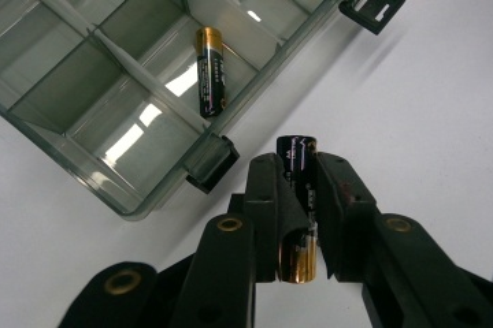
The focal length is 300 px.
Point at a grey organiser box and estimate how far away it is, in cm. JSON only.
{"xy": [86, 62], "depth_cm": 13.0}
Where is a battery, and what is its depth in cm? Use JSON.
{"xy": [210, 37], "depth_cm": 15.5}
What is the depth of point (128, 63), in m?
0.130
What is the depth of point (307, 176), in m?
0.090
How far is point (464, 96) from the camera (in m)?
0.183
